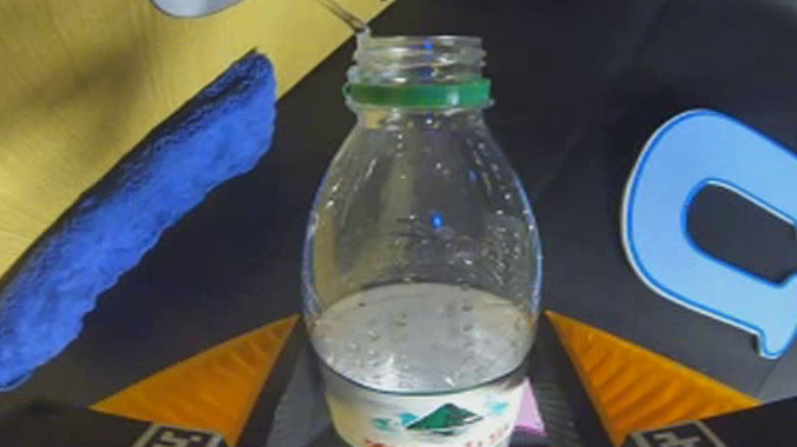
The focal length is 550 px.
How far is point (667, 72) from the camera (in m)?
0.690
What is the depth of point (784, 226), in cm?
58.1
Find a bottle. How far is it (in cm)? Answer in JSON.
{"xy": [424, 234], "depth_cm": 11.8}
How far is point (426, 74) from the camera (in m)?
0.118
